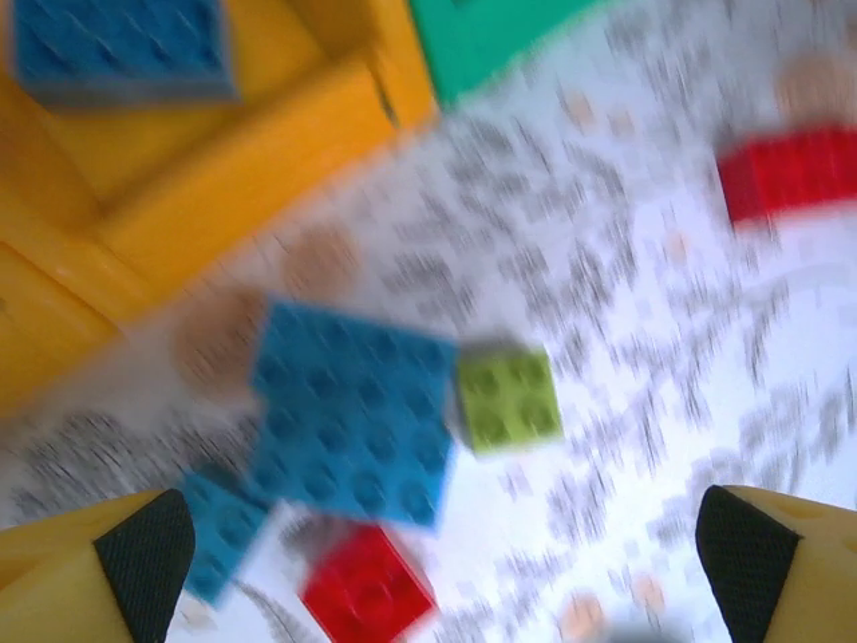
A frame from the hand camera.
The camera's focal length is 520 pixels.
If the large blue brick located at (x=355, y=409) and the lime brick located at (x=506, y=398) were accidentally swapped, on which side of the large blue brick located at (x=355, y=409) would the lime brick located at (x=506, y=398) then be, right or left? left
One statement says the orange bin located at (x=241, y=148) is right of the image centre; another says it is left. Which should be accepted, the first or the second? the second
